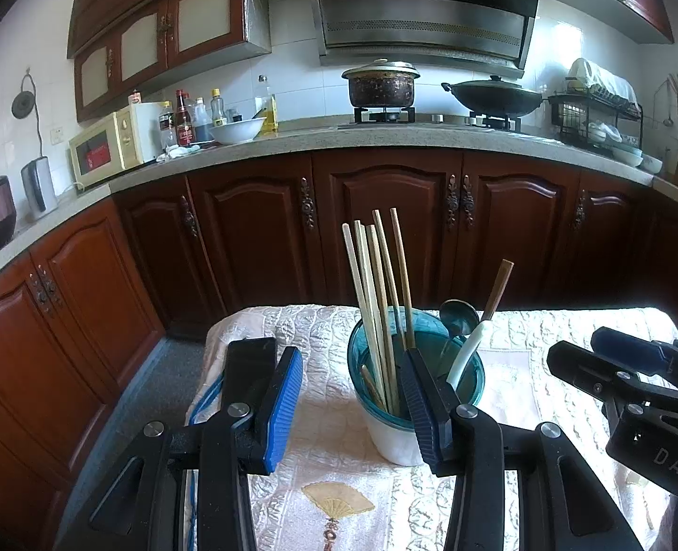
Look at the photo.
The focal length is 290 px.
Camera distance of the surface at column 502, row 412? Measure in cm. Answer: 28.7
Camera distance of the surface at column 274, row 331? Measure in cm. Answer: 41.3
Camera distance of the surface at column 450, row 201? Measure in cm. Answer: 72.8
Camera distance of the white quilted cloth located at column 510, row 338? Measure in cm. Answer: 34.7
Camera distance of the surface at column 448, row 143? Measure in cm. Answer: 63.5
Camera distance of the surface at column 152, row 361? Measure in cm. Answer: 107.3
